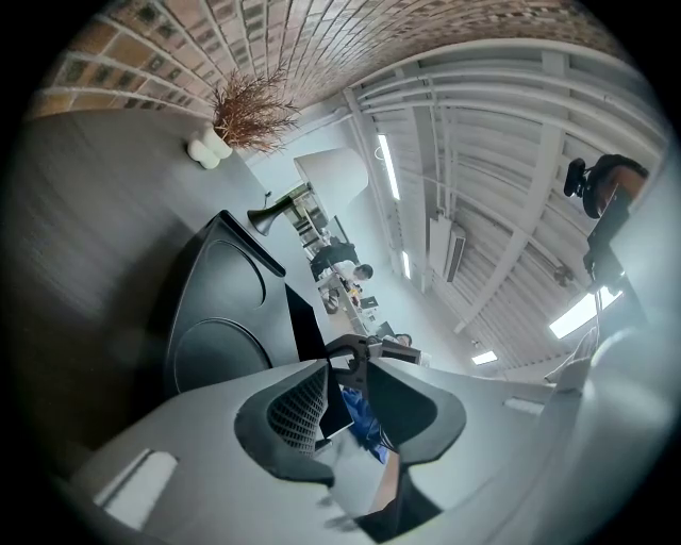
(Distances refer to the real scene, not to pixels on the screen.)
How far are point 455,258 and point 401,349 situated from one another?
10.256 feet

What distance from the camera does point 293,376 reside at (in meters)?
0.080

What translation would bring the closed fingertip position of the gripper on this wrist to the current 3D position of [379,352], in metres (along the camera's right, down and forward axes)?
(0.044, 0.064, 0.115)

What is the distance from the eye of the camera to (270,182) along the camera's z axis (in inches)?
116.66

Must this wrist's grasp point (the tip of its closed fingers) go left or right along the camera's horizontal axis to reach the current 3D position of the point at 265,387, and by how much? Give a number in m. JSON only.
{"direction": "left", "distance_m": 0.046}

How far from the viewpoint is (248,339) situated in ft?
0.403

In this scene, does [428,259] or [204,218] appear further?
[428,259]

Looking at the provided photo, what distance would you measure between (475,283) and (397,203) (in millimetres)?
2439

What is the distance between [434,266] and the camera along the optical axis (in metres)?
3.406

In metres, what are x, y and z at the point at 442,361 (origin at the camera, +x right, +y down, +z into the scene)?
(2.506, 2.229, 3.491)

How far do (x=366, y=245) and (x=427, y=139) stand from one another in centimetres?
301.8

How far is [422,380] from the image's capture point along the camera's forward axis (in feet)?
0.227

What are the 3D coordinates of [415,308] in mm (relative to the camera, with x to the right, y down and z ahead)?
(1985, 932, 4262)

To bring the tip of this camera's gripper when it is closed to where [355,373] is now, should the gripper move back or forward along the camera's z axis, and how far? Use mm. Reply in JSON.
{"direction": "forward", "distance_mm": 141}

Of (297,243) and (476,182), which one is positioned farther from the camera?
(476,182)

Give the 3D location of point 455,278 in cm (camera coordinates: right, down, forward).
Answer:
(252.6, 7.6, 324.2)

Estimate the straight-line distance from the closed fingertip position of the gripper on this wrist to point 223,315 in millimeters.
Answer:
108

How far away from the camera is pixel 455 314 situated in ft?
12.638

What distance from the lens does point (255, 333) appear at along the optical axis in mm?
134

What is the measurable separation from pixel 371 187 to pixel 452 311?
387.9 centimetres

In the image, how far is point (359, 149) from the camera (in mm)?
2885

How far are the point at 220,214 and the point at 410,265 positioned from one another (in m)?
4.685

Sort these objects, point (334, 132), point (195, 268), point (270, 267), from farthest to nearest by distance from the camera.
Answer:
1. point (334, 132)
2. point (270, 267)
3. point (195, 268)

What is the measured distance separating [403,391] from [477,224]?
293.8cm

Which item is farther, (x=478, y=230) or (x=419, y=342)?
(x=419, y=342)

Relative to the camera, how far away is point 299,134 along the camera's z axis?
249.6cm

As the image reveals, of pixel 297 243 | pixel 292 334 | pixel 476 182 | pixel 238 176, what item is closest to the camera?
pixel 292 334
